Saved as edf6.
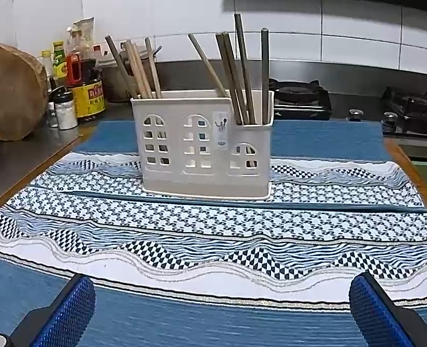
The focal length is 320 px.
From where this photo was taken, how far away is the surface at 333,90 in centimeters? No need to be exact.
114 centimetres from the camera.
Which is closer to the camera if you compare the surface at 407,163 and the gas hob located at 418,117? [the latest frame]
Going with the surface at 407,163.
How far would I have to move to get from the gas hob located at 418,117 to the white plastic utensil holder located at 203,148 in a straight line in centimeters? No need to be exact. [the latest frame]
My estimate is 78 centimetres.
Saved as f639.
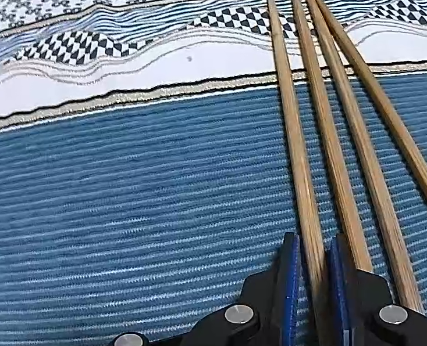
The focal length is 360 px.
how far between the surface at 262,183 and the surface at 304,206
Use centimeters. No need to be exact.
2 centimetres
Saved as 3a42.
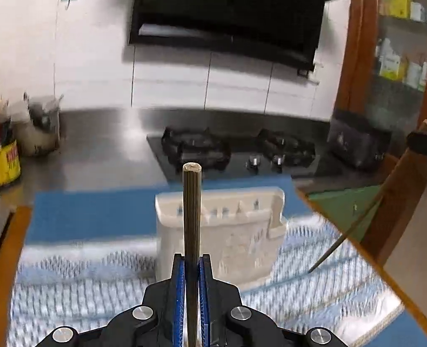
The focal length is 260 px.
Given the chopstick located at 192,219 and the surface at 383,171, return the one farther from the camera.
Farther: the surface at 383,171
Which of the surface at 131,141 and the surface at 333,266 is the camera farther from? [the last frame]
The surface at 131,141 is farther.
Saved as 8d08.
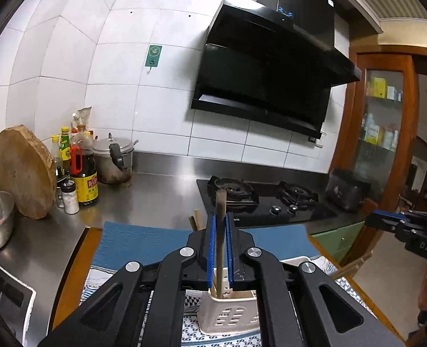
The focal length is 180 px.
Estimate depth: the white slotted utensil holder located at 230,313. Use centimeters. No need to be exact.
It's roughly 20 centimetres from the lens.
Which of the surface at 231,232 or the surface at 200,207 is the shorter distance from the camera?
The surface at 231,232 is in front.
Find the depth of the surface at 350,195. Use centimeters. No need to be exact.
85 centimetres, roughly.
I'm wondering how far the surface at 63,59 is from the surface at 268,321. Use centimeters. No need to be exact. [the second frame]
approx 19 centimetres
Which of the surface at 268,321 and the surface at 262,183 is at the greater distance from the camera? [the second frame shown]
Probably the surface at 262,183.
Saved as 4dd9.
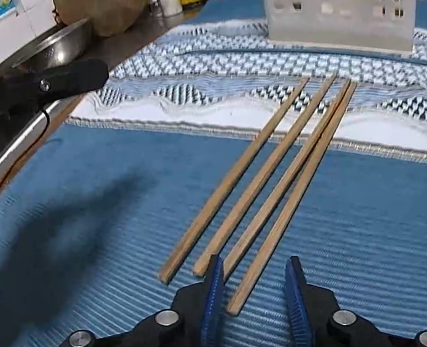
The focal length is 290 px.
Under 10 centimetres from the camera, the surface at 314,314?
yes
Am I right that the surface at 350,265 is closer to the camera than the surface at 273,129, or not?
yes
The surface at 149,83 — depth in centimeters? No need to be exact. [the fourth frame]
It's 79 centimetres away.
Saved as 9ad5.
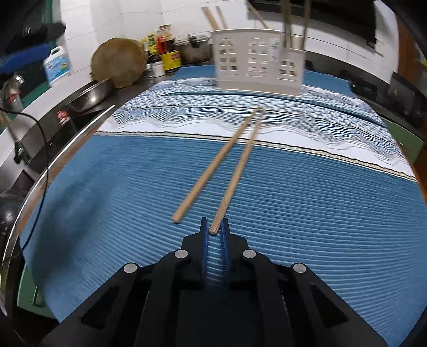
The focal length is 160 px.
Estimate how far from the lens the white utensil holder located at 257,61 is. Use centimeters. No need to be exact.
Roughly 25 centimetres.
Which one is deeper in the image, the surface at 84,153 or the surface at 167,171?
The more distant is the surface at 84,153.
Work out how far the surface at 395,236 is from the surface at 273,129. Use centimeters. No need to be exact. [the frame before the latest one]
Around 13 centimetres, point to point.
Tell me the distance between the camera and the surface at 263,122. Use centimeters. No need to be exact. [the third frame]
Close to 128 centimetres.
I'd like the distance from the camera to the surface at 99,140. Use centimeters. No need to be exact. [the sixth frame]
That's 27 centimetres.
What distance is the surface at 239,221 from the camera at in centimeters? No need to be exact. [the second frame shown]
Maybe 14 centimetres.
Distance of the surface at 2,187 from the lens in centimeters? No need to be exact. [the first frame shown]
I'd estimate 58 centimetres.
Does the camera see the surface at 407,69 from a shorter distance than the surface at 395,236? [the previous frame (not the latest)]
no
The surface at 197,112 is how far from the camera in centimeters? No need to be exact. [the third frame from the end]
That's 91 centimetres.
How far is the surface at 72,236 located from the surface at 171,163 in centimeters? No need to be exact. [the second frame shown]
Roughly 5 centimetres.
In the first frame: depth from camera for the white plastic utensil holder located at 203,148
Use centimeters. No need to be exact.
It's 43 centimetres away.
